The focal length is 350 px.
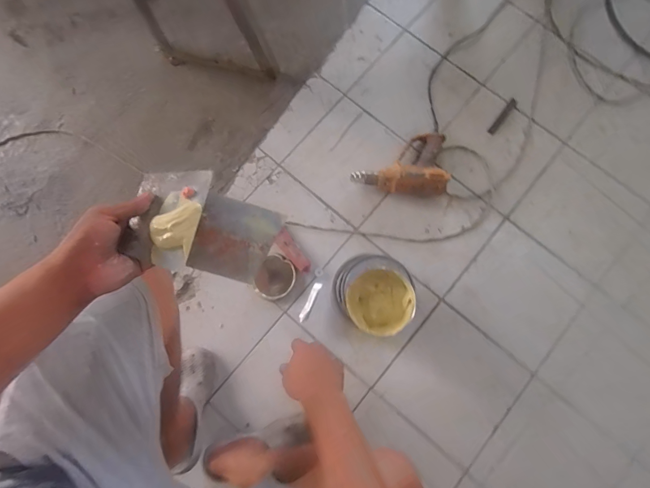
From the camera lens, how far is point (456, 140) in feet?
3.418

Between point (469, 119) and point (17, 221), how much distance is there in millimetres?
1394

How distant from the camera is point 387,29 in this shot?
3.778 feet

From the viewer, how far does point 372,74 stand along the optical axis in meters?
1.111

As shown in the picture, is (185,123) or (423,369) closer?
(423,369)

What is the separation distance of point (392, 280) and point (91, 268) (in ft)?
1.668

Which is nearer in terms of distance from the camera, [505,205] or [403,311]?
[403,311]

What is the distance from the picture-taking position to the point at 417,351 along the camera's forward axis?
92.7cm

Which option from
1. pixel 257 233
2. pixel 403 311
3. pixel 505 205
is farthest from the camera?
pixel 505 205

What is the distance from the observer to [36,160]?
1.061 metres

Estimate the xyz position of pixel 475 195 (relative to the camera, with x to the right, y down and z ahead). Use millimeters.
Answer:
(442, -141, 1019)

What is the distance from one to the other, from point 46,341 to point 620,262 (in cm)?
131.1

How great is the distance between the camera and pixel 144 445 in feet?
1.498

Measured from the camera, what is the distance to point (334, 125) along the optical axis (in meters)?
1.070

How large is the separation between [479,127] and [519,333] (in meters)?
0.616

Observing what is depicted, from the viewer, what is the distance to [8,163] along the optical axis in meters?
1.061

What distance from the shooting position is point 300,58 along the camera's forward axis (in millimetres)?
1111

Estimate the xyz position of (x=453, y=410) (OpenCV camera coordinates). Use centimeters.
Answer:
(35.8, 46.3, 97.2)

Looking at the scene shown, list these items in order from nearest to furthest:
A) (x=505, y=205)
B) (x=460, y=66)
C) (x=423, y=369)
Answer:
(x=423, y=369) < (x=505, y=205) < (x=460, y=66)

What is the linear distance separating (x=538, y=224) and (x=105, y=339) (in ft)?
3.554

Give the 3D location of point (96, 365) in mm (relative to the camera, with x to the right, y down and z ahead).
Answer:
(-305, 163, 466)

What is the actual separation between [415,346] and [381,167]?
0.513 m

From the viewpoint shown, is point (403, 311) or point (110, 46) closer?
point (403, 311)
